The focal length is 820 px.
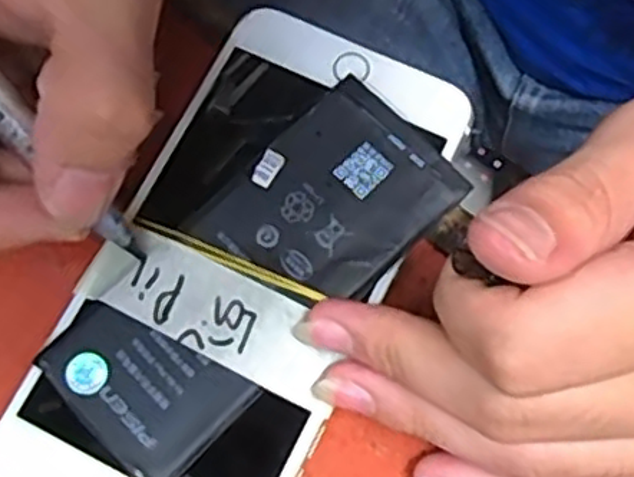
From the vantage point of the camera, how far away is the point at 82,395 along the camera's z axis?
0.21m

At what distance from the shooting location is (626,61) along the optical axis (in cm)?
37.8

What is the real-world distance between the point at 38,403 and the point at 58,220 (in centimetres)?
5.4

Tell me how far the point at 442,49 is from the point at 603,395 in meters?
0.29

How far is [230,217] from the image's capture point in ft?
0.74

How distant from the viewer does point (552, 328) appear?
0.16m

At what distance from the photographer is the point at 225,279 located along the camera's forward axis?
8.62 inches

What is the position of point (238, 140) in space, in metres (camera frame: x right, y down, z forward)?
(-0.023, -0.028, 0.235)

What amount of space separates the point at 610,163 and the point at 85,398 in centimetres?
14.0

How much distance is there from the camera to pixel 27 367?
0.22 meters

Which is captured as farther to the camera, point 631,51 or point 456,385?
point 631,51

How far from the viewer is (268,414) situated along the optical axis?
8.29 inches

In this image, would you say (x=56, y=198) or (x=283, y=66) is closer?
(x=56, y=198)

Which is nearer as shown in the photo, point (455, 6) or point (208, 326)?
point (208, 326)

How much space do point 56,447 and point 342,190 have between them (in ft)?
0.34

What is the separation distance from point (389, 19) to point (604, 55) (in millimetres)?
101

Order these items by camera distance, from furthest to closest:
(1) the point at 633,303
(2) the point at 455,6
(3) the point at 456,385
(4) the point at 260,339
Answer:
(2) the point at 455,6, (4) the point at 260,339, (3) the point at 456,385, (1) the point at 633,303

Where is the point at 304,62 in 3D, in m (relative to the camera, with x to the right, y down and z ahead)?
(-0.004, -0.052, 0.247)

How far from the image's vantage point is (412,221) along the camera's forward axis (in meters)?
0.23

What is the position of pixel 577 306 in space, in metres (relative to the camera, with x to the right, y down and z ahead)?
(0.051, 0.013, 0.161)

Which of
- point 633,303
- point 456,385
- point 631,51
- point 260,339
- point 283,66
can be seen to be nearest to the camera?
point 633,303

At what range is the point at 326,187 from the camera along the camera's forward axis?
228 mm

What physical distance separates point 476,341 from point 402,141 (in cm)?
8.1
